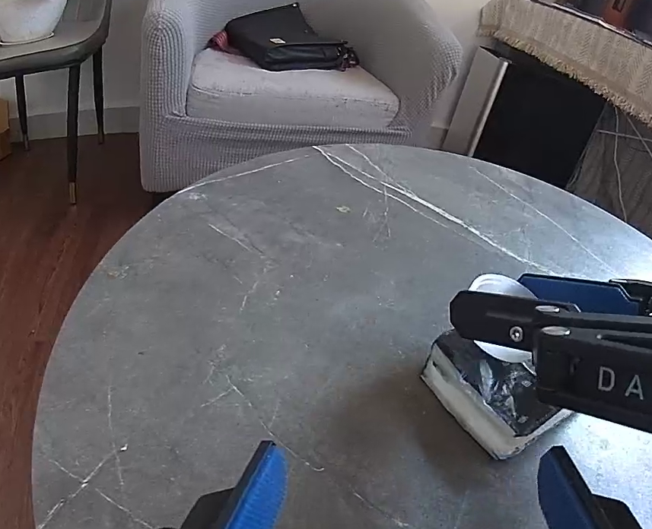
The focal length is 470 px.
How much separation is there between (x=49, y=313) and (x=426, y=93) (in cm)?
95.1

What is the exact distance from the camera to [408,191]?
32.3 cm

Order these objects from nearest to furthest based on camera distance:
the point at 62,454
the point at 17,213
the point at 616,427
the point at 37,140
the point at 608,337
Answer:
1. the point at 608,337
2. the point at 62,454
3. the point at 616,427
4. the point at 17,213
5. the point at 37,140

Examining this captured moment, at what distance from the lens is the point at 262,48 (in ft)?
3.512

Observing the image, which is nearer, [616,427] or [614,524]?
[614,524]

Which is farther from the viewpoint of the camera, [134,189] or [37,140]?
[37,140]

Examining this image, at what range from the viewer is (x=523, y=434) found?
5.89 inches

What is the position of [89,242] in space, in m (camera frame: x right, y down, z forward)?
(-0.582, -0.070, 1.043)

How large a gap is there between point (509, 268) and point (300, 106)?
80.6cm

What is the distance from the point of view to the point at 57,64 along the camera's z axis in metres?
0.927

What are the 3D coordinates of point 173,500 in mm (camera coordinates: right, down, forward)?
(-53, 74, 133)

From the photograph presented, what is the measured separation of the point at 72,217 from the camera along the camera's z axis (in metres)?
1.113

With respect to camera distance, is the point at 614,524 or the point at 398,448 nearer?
the point at 614,524

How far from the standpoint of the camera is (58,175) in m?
1.263

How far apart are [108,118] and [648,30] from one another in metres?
1.913

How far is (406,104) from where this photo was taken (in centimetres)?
105.4

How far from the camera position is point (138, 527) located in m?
0.123

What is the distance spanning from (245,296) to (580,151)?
5.592 ft

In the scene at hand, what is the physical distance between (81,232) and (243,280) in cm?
103.2

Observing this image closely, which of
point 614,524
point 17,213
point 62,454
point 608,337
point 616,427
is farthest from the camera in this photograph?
point 17,213

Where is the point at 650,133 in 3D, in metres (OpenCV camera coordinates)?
(1.073, -0.499, 1.281)

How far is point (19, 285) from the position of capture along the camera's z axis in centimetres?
90.0

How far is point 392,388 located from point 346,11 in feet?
4.262
